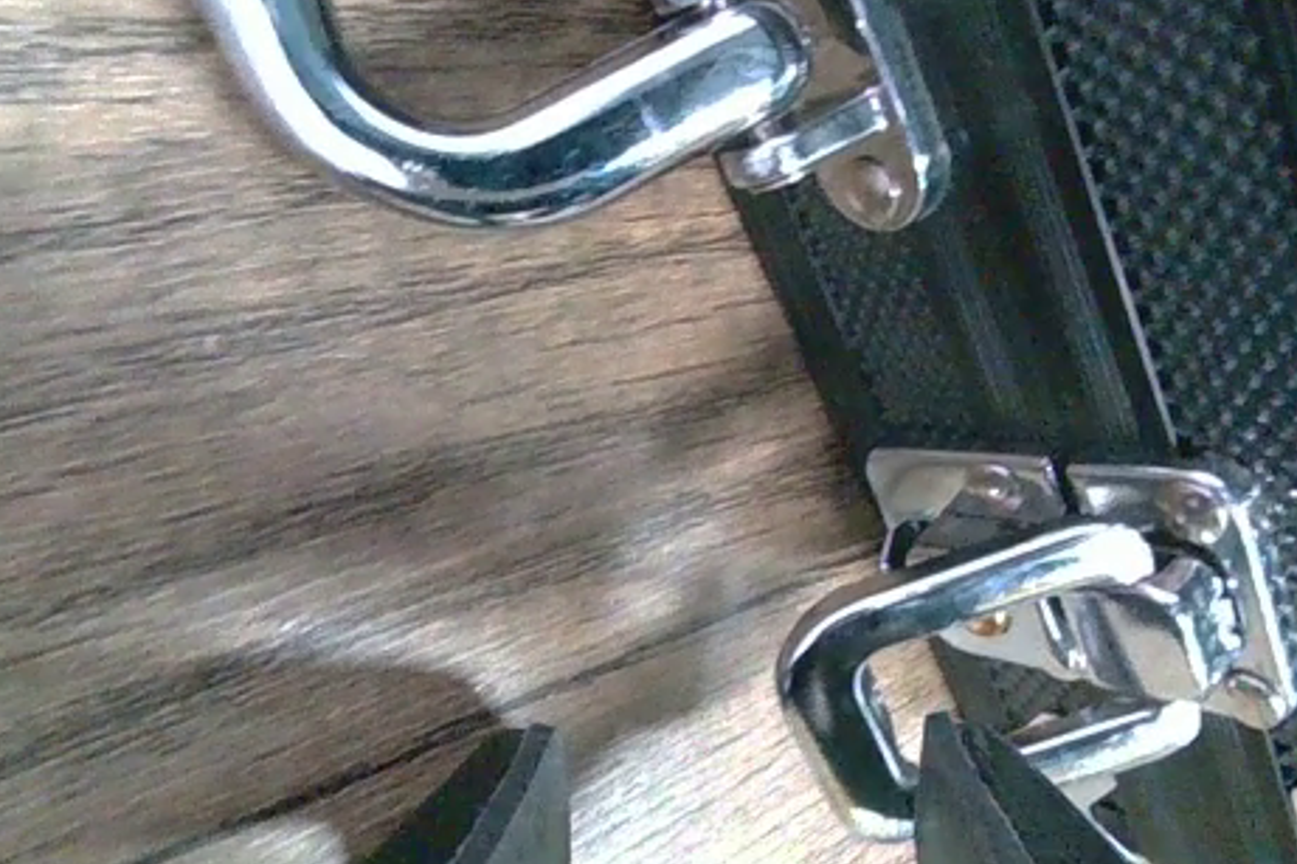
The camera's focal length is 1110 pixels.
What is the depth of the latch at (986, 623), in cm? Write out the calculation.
Actual size ≈ 4.2 cm
Endpoints: (777, 668), (1270, 563)
Apparent size = √((1270 − 777)² + (668 − 563)²) = 504 px
Distance = focal length × actual size ÷ apparent size = 1110 × 4.2 ÷ 504 = 9.2 cm
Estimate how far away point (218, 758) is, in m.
0.082
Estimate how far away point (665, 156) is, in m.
0.083
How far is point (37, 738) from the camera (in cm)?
7.4
